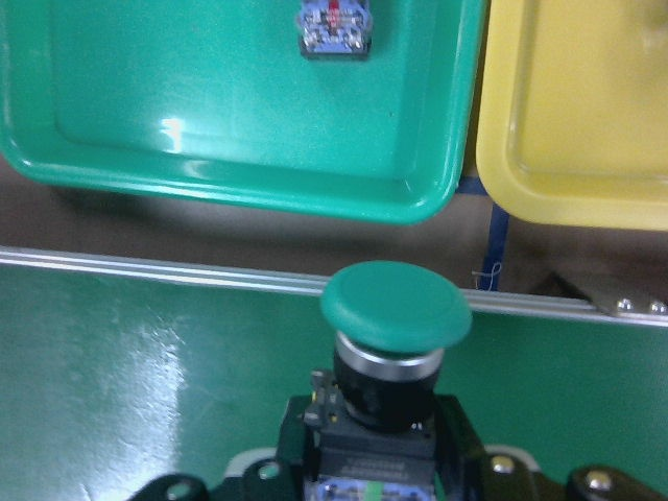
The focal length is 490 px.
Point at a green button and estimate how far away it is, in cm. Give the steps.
Pixel: (392, 307)
Endpoints: (321, 306), (468, 306)
Apparent size = 468 − 321 = 147 px
True size ≈ 4.0 cm
Distance from the camera = focal length × true size / apparent size = 490 × 4.0 / 147 = 13.3 cm
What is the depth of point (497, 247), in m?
0.275
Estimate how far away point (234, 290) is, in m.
0.224
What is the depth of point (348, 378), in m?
0.133
